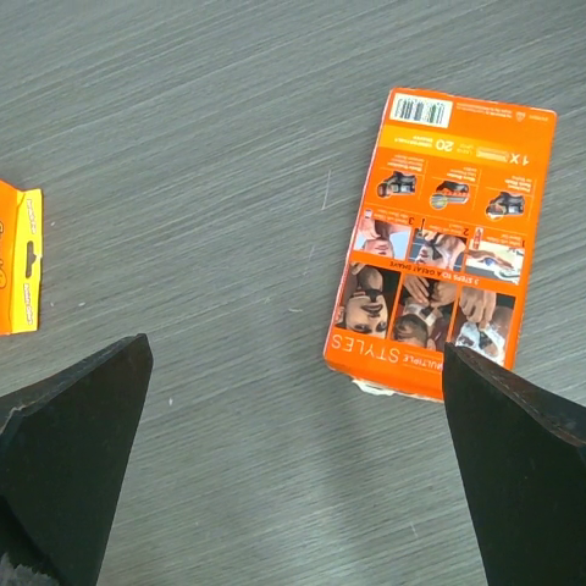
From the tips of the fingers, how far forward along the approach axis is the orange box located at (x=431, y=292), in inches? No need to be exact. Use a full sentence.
The along-axis distance from the fingertips to the orange box located at (x=431, y=292) works out to 4 in.
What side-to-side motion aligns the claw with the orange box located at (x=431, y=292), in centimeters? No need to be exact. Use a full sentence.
The horizontal offset in the image from the tool tip to the orange box located at (x=431, y=292) is 7 cm to the right.
